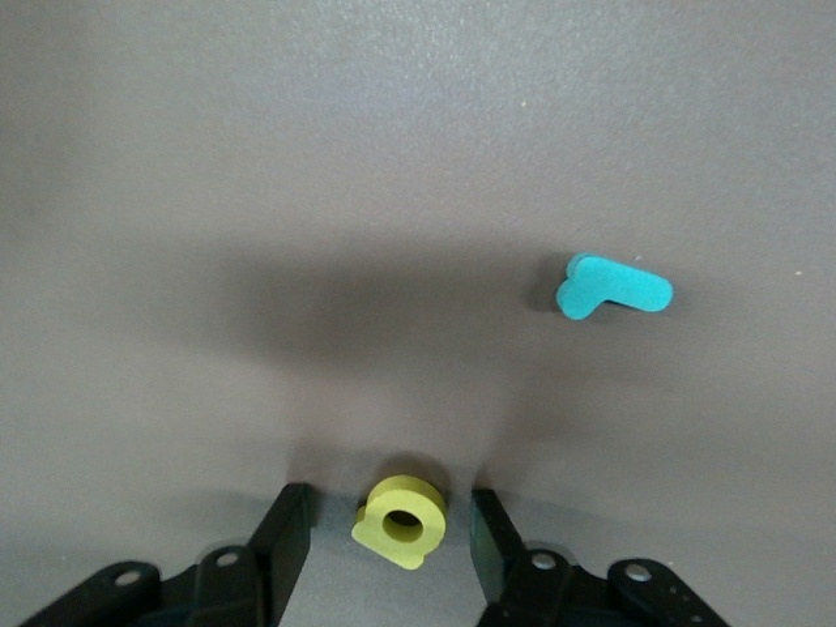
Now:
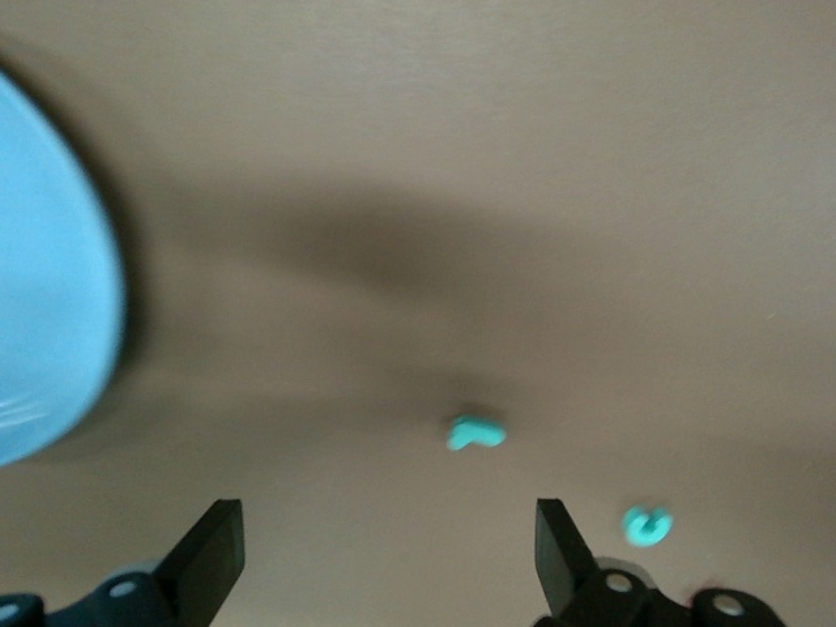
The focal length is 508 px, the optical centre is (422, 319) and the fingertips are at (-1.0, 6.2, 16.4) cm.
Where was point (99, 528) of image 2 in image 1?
out of view
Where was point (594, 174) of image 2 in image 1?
out of view
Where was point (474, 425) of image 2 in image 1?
[608, 264]
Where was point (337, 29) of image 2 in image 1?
out of view
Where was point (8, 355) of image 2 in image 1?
out of view
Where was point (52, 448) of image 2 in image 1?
out of view
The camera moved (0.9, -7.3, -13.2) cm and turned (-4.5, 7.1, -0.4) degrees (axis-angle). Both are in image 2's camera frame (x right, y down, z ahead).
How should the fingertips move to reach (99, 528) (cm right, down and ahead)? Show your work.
Match in image 1: out of view, so can't triangulate
Depth by eye ≈ 27.4 cm
Right of the camera ≈ -17.6 cm
Down from the camera ≈ 11.4 cm
From the fingertips = (right, down, depth) - fingertips = (-17.6, 11.4, 27.4) - (-1.0, 6.2, 16.4) = (-16.6, 5.2, 11.0) cm
Between the fingers? no
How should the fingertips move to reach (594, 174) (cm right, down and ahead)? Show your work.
Match in image 1: out of view, so can't triangulate
Depth by eye ≈ 22.0 cm
Right of the camera = (x - centre x) · depth / focal length = (594 - 422) · 22.0 / 508 = 7.4 cm
Down from the camera = (y - centre y) · depth / focal length = (174 - 319) · 22.0 / 508 = -6.3 cm
From the fingertips = (right, down, depth) - fingertips = (7.4, -6.3, 22.0) - (-1.0, 6.2, 16.4) = (8.4, -12.5, 5.6) cm
Between the fingers? no
